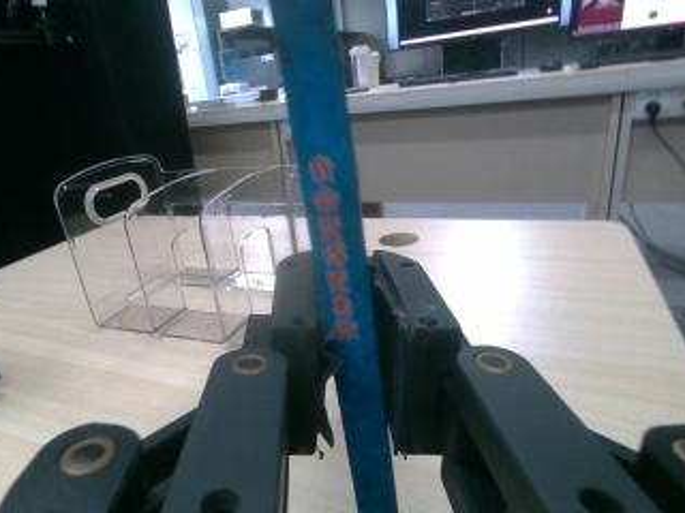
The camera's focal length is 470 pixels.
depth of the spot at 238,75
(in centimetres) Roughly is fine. 406 centimetres, roughly.
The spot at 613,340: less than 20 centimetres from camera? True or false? False.
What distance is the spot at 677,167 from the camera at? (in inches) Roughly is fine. Approximately 59 inches.
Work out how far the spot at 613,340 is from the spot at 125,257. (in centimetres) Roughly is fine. 44 centimetres
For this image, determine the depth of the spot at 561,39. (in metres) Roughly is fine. Somewhere near 1.88 metres.
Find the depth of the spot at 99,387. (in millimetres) The spot at 99,387 sits about 353 millimetres away.
